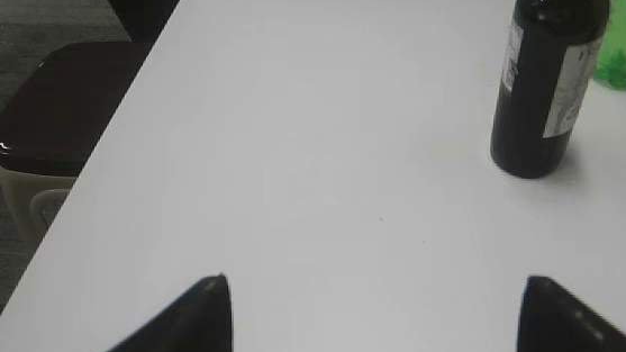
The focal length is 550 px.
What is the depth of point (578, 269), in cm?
37.5
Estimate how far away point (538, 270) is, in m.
0.376
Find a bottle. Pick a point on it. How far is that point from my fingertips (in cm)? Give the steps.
Where the fingertips would meet: pixel (373, 318), depth ≈ 12.0 cm
Bottle: pixel (560, 17), depth ≈ 33.4 cm
Ahead = object depth - fingertip depth = 33.4 - 12.0 = 21.4 cm
Right of the fingertips ≈ 11.6 cm
Down from the fingertips ≈ -12.4 cm
Distance = sqrt(ahead^2 + right^2 + down^2) = sqrt(21.4^2 + 11.6^2 + (-12.4)^2) = 27.3 cm
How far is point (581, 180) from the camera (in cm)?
42.8
